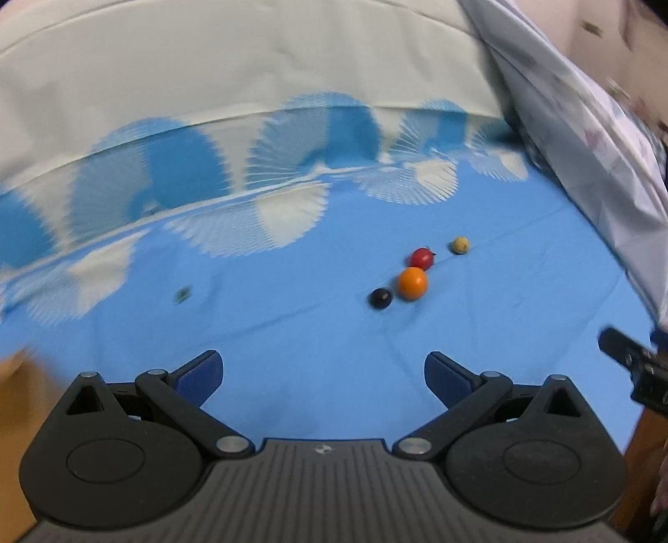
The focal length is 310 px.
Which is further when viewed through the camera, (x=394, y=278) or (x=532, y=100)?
(x=532, y=100)

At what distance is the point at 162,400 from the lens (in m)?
0.07

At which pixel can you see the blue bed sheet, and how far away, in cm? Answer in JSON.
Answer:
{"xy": [292, 334], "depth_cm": 33.1}

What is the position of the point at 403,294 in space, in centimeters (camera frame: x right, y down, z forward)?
(9.4, 1.9, 36.7)

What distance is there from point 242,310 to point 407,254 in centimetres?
23.5

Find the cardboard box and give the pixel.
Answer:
(13, 376)

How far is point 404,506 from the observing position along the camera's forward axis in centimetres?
4.2

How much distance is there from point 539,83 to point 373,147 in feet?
1.65

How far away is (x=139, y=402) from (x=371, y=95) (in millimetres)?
578

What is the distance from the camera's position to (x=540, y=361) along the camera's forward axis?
12.32 inches

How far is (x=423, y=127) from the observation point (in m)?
0.60

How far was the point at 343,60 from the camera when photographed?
438 mm

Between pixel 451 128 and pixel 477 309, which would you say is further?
pixel 451 128

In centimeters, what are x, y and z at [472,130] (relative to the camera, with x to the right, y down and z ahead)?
(38.0, -38.5, 67.7)

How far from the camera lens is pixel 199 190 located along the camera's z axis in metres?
0.45

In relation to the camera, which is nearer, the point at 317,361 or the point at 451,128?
the point at 317,361

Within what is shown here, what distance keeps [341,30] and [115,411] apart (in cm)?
57.6

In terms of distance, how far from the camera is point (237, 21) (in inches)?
12.88

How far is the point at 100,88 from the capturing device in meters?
0.28
